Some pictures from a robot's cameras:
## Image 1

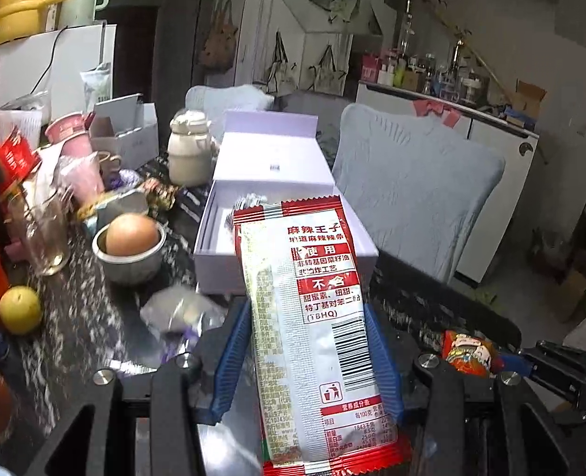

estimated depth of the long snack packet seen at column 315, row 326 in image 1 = 11.3 cm
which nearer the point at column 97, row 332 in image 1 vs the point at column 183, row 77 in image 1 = the point at column 97, row 332 in image 1
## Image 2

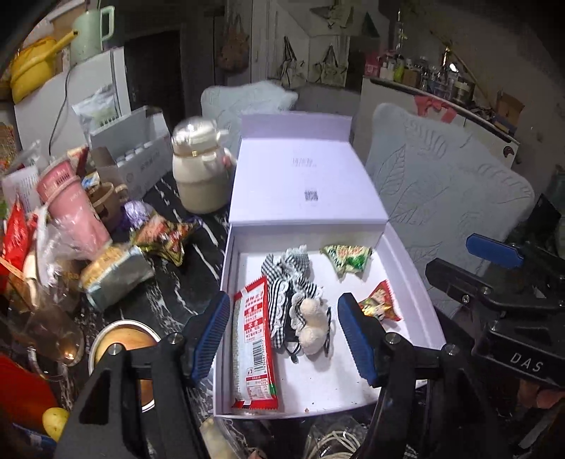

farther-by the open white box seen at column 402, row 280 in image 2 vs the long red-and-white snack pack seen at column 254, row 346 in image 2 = 5.9 cm
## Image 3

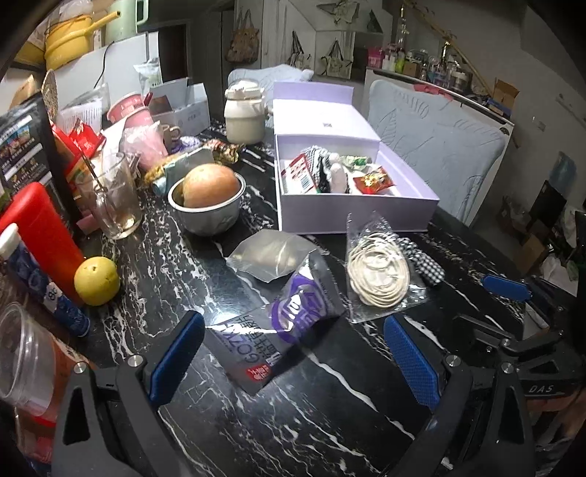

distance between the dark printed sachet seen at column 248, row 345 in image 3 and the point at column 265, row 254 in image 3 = 8.1 cm
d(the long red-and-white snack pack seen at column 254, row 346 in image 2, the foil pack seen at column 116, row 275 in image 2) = 19.6 cm
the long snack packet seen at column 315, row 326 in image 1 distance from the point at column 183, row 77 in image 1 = 350.7 cm
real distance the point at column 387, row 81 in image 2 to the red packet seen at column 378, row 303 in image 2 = 153.8 cm
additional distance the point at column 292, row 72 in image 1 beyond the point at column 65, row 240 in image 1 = 177.8 cm
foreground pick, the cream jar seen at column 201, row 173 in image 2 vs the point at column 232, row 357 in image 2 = the point at column 232, row 357 in image 2
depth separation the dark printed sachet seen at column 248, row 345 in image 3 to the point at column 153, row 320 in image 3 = 4.0 cm
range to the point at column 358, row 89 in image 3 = 170.2 cm
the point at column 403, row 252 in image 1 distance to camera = 65.2 cm
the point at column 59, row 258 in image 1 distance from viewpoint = 31.5 cm
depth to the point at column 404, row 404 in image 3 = 14.0 cm
